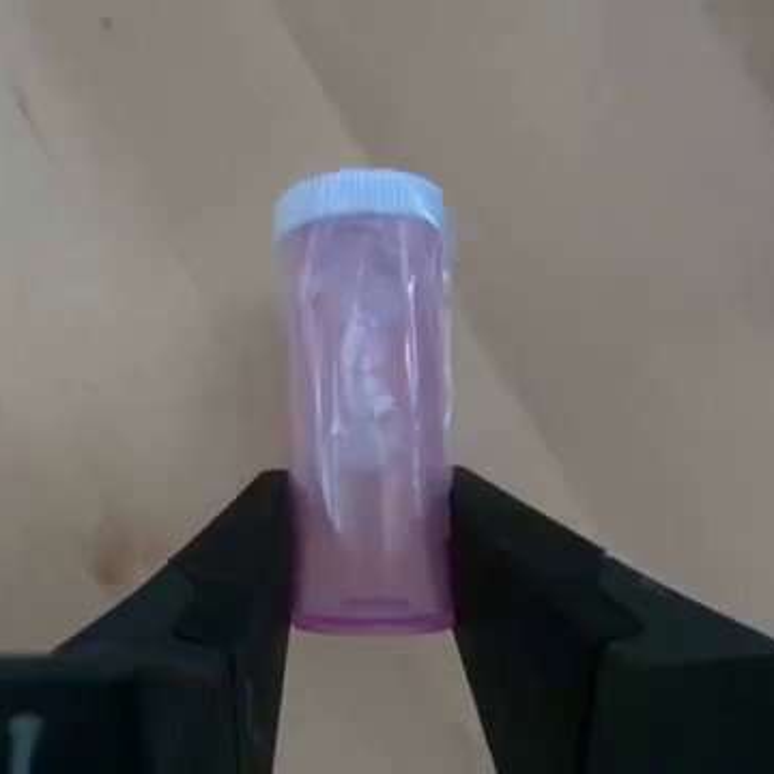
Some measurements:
What's the grasp width for the pink bottle in cm?
=> 2.1
What would the pink bottle measure tip to tip in cm?
=> 6.2
Depth of the pink bottle from the viewer in cm?
=> 9.3
